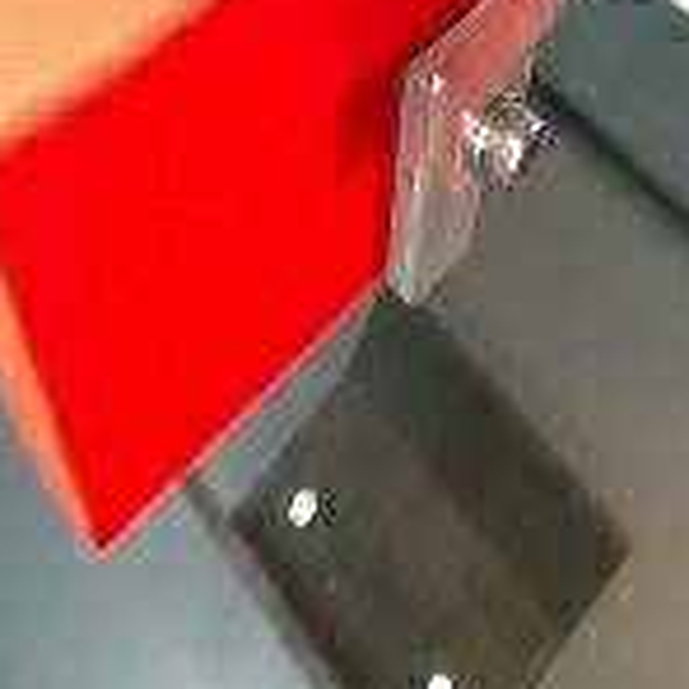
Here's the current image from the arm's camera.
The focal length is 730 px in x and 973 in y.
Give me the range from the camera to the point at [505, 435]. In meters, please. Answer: The camera is 0.279 meters from the point at [505, 435].
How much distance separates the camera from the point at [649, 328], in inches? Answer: I'd estimate 12.7 inches.
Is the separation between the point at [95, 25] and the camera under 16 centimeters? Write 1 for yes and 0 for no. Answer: 1
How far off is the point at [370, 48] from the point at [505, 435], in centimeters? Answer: It comes to 18.5 centimeters.
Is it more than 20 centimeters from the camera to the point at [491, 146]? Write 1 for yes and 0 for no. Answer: 0
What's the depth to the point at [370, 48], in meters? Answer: Maybe 0.113 meters.
